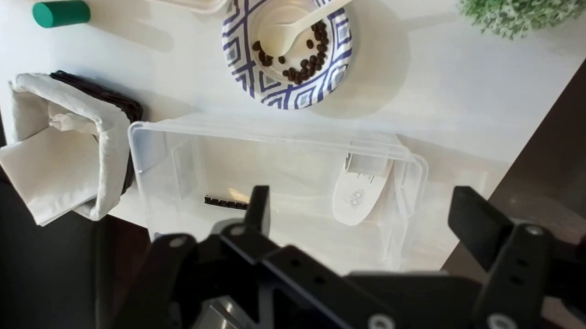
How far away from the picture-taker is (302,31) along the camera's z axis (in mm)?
410

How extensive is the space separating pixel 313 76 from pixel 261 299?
0.370 meters

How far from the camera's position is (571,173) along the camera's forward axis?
42.32 inches

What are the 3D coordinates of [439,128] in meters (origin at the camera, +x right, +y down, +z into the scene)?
(0.184, -0.048, 0.430)

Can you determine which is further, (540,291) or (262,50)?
(262,50)

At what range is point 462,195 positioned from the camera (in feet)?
0.491

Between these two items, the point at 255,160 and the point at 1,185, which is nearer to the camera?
the point at 255,160

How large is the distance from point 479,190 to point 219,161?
377mm

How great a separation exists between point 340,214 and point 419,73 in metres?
0.221

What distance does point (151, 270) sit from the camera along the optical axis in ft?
0.307

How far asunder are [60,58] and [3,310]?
1.509 metres

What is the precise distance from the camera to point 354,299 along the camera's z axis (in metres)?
0.074

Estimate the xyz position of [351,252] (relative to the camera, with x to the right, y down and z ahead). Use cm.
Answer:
(8.9, 13.8, 53.7)

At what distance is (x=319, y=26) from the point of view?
0.404 m

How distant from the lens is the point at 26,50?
1.728 ft

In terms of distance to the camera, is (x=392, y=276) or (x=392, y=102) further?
(x=392, y=102)

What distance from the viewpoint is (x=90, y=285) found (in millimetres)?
1246

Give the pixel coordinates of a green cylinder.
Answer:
(62, 13)
